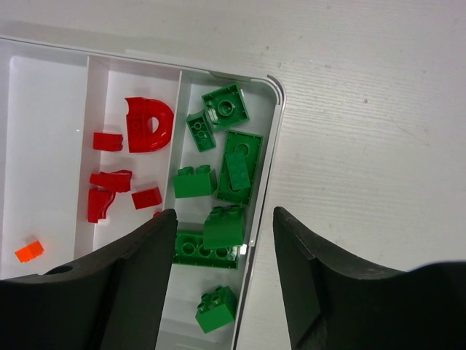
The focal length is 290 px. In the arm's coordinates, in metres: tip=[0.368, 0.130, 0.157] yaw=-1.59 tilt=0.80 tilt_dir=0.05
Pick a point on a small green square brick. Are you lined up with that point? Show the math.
Small green square brick: pixel (235, 160)
Spot straight below the gripper: (237, 190)
Gap right in the image ≈ -0.001 m
Gap up in the image ≈ 0.026 m
Image right, in the arm's axes = (cos(yaw), sin(yaw)) = (cos(-1.59), sin(-1.59)) = (-0.019, -1.000)
Image up, in the arm's axes = (-sin(yaw), cos(yaw)) = (1.000, -0.019)
Move = gap right · image right + gap up · image up = -0.001 · (-0.019, -1.000) + 0.026 · (1.000, -0.019) = (0.026, 0.001) m
Goal = tip + move = (0.368, 0.130) + (0.026, 0.001) = (0.394, 0.131) m
Distance to move = √(0.026² + 0.001²) = 0.026 m
Lined up (within 0.02 m)? 0.026 ≥ 0.02, so no
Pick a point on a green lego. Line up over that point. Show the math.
Green lego: pixel (215, 313)
Spot straight below the gripper: (237, 190)
Gap right in the image ≈ -0.021 m
Gap up in the image ≈ -0.111 m
Image right, in the arm's axes = (cos(yaw), sin(yaw)) = (cos(-1.59), sin(-1.59)) = (-0.019, -1.000)
Image up, in the arm's axes = (-sin(yaw), cos(yaw)) = (1.000, -0.019)
Move = gap right · image right + gap up · image up = -0.021 · (-0.019, -1.000) + (-0.111) · (1.000, -0.019) = (-0.111, 0.023) m
Goal = tip + move = (0.368, 0.130) + (-0.111, 0.023) = (0.257, 0.153) m
Distance to move = √((-0.111)² + 0.023²) = 0.113 m
Lined up before the move (within 0.02 m)? 0.113 ≥ 0.02, so no
